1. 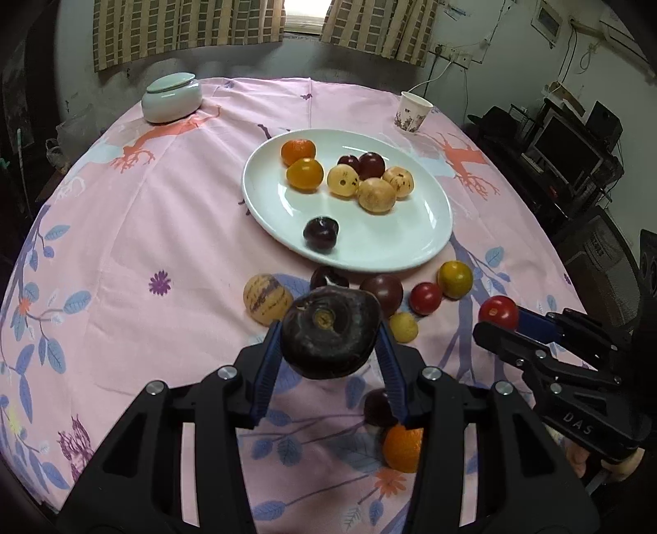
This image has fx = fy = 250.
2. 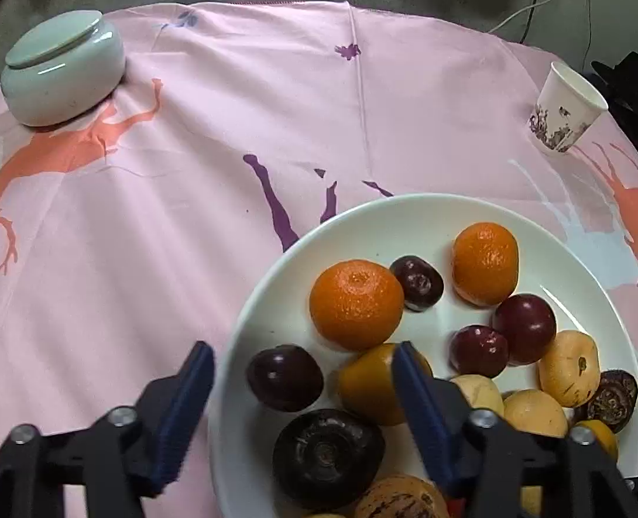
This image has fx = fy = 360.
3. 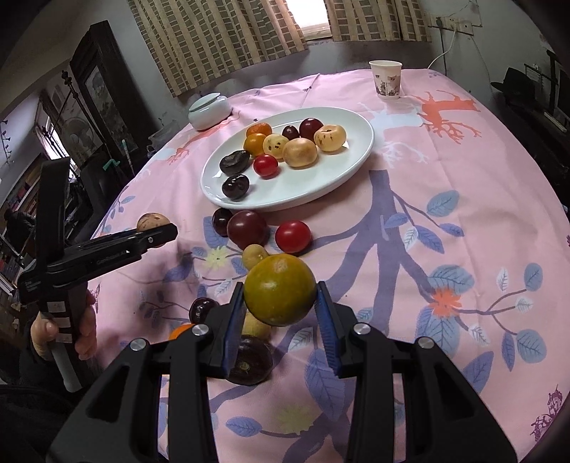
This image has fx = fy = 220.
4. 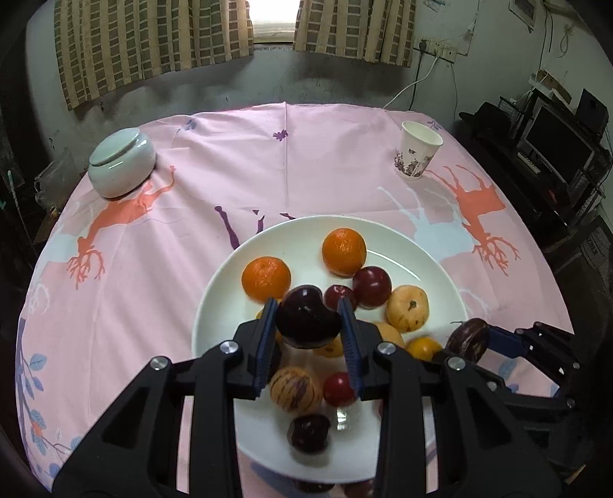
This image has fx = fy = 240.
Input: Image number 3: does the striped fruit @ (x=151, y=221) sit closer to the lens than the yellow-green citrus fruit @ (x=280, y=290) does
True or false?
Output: False
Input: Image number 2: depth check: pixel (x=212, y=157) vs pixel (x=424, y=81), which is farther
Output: Pixel (x=424, y=81)
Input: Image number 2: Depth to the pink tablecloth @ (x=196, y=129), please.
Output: 259 millimeters
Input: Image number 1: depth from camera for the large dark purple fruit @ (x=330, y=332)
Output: 104 millimeters
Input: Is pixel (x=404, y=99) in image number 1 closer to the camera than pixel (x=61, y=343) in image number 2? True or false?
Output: False
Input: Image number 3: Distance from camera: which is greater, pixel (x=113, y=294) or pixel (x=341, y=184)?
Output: Pixel (x=113, y=294)
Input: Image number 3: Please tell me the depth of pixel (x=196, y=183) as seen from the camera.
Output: 368 millimeters
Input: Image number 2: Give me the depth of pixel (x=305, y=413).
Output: 148 millimeters
